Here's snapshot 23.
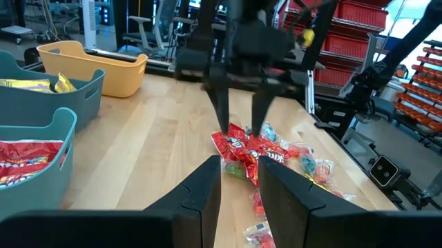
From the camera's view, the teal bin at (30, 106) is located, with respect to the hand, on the left.
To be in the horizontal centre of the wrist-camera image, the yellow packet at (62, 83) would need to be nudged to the right.
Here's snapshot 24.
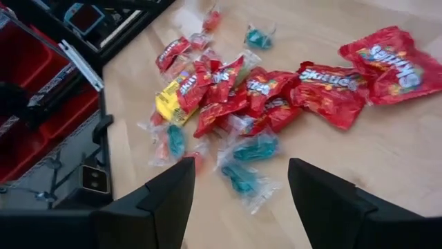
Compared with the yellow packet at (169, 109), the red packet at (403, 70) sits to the right in the photo.
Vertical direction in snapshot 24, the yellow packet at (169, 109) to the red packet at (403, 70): up.
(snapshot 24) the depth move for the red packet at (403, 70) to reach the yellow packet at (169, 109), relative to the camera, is farther
